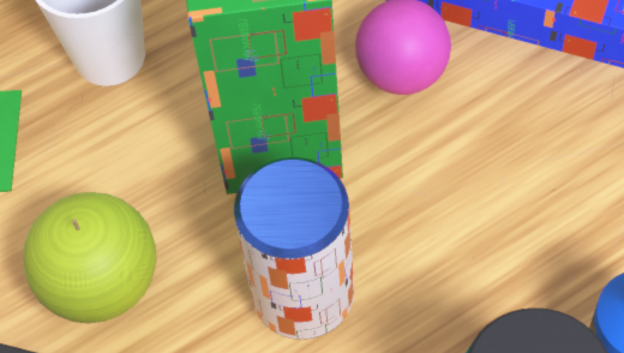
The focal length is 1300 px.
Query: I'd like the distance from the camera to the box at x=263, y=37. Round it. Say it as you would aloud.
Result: twenty-nine inches
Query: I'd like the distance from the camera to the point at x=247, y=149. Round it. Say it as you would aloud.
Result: thirty-three inches
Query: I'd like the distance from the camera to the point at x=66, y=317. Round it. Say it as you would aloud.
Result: thirty-two inches
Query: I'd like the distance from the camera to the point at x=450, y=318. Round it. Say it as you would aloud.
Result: thirty-three inches
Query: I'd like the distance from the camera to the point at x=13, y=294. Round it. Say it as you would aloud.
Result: thirty-four inches
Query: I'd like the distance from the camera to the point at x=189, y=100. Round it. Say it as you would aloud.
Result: thirty-seven inches
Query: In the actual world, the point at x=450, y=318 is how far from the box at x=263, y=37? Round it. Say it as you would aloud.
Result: nine inches
